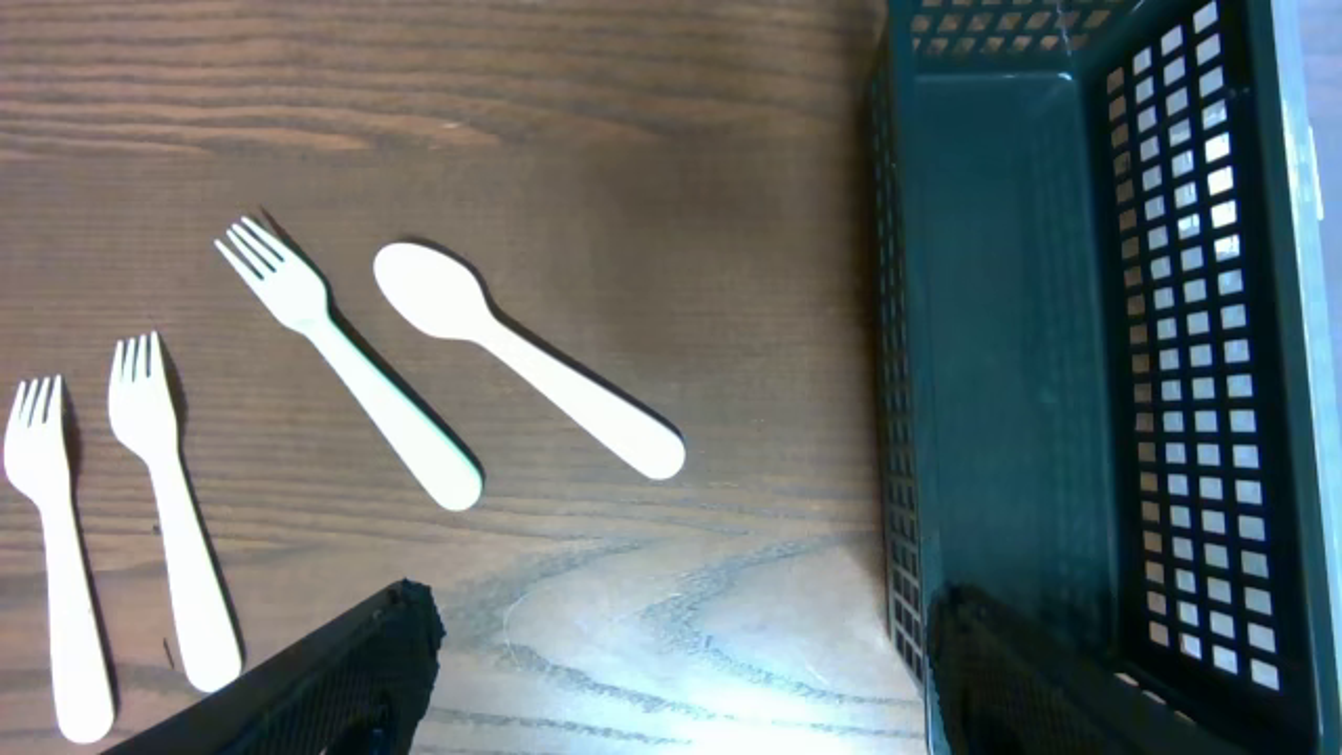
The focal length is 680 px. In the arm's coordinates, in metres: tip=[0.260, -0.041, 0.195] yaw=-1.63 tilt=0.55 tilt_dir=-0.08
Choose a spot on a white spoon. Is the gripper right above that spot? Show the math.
White spoon: at (430, 284)
Where the gripper would land: (666, 499)
Offset right in the image ≈ -0.107 m
Offset up in the image ≈ 0.094 m
Image right, in the arm's axes = (cos(yaw), sin(yaw)) = (cos(-1.63), sin(-1.63)) = (-0.059, -0.998)
Image up, in the arm's axes = (-sin(yaw), cos(yaw)) = (0.998, -0.059)
Move = offset right × image right + offset up × image up = -0.107 × (-0.059, -0.998) + 0.094 × (0.998, -0.059) = (0.100, 0.101) m
New position = tip + move = (0.260, -0.041) + (0.100, 0.101) = (0.360, 0.060) m
Distance to move = √(0.100² + 0.101²) = 0.142 m
Lined up (within 0.02 m)? 0.142 ≥ 0.02, so no
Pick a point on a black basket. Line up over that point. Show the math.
Black basket: at (1112, 443)
Where the gripper would land: (666, 499)
Offset right in the image ≈ 0.195 m
Offset up in the image ≈ 0.026 m
Image right, in the arm's axes = (cos(yaw), sin(yaw)) = (cos(-1.63), sin(-1.63)) = (-0.059, -0.998)
Image up, in the arm's axes = (-sin(yaw), cos(yaw)) = (0.998, -0.059)
Move = offset right × image right + offset up × image up = 0.195 × (-0.059, -0.998) + 0.026 × (0.998, -0.059) = (0.014, -0.196) m
New position = tip + move = (0.260, -0.041) + (0.014, -0.196) = (0.274, -0.237) m
Distance to move = √(0.014² + (-0.196)²) = 0.196 m
Lined up before the move (within 0.02 m)? 0.196 ≥ 0.02, so no
